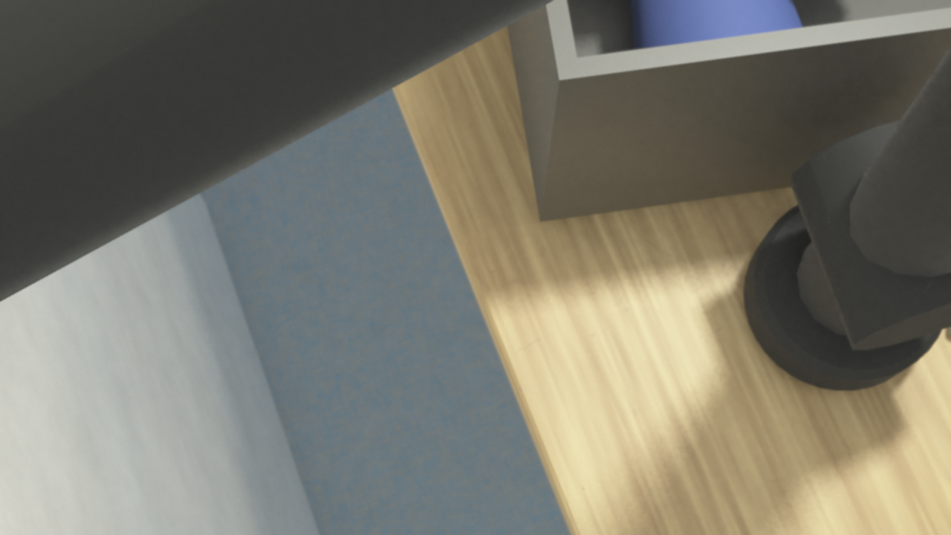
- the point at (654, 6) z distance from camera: 24 inches
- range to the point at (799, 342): 23 inches
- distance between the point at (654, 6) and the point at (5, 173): 18 inches
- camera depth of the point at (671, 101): 20 inches
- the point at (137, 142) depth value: 7 inches
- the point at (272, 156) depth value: 65 inches
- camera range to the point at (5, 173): 7 inches
